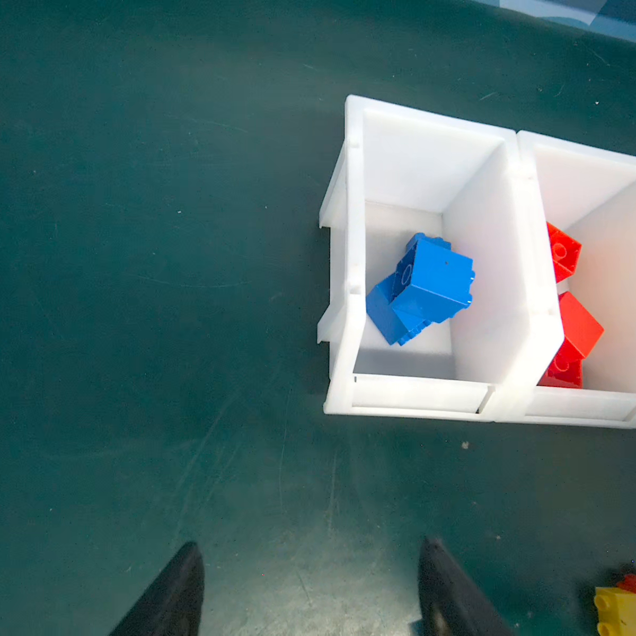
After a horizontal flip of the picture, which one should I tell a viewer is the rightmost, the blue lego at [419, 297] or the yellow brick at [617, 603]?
the blue lego

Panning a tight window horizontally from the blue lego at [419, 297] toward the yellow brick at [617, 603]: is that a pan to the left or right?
right

